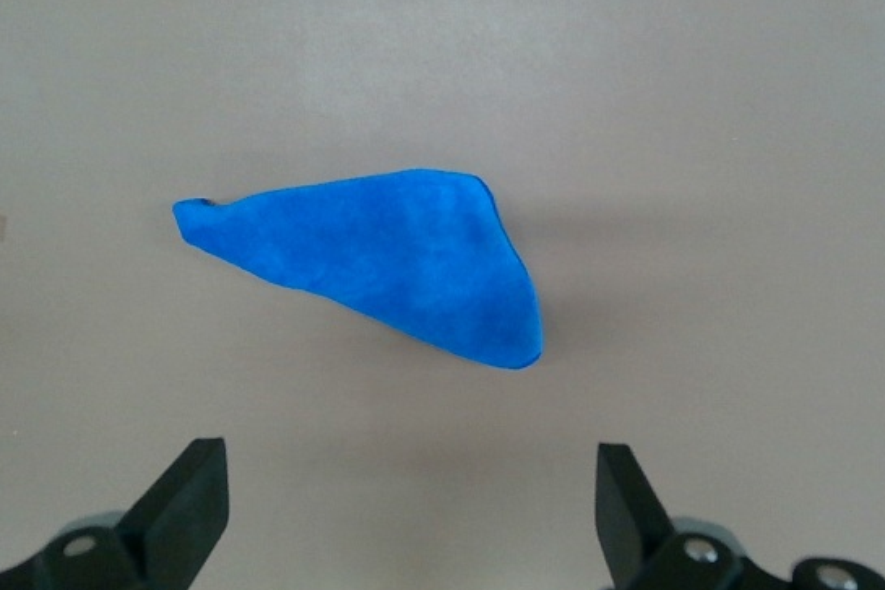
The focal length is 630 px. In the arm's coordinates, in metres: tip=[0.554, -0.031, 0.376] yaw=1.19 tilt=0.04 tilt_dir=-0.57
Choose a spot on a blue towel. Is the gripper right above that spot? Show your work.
Blue towel: at (410, 247)
Spot straight below the gripper: (444, 233)
Gap right in the picture ≈ -0.029 m
Gap up in the picture ≈ -0.012 m
Picture right, in the arm's axes = (cos(yaw), sin(yaw)) = (cos(1.19), sin(1.19)) = (0.372, 0.928)
Picture up, in the arm's axes = (-sin(yaw), cos(yaw)) = (-0.928, 0.372)
Move = gap right * picture right + gap up * picture up = -0.029 * (0.372, 0.928) + (-0.012) * (-0.928, 0.372) = (0.000, -0.031) m
Goal = tip + move = (0.554, -0.031) + (0.000, -0.031) = (0.554, -0.062) m
Length of the move = sqrt(0.000^2 + (-0.031)^2) = 0.031 m
Lined up (within 0.02 m)? 0.031 >= 0.02, so no
